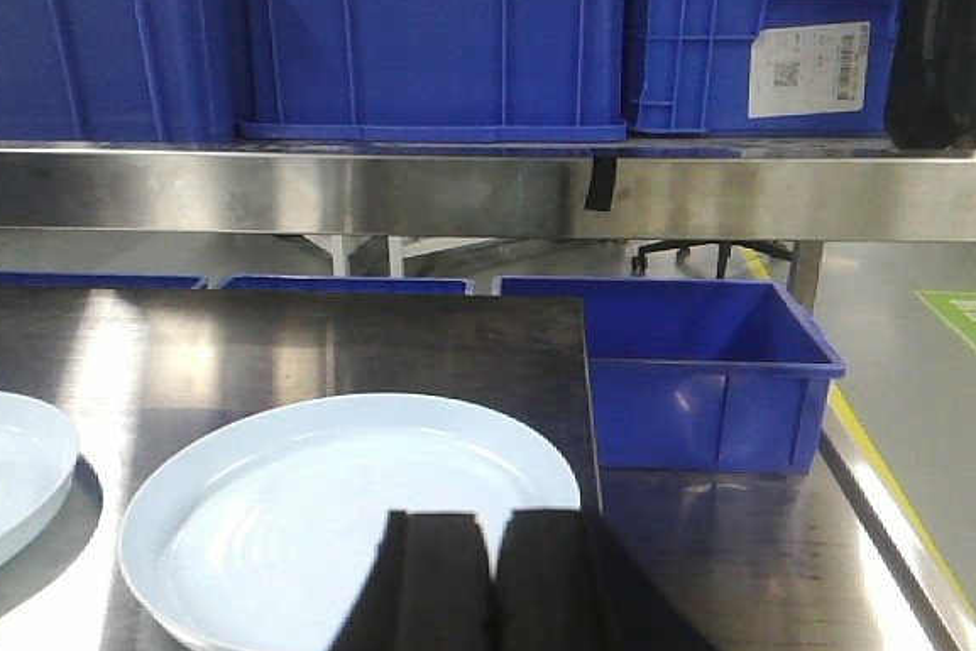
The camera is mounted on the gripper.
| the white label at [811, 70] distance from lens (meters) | 0.731 |
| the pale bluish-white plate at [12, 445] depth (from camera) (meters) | 0.424 |
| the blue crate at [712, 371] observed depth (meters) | 1.091 |
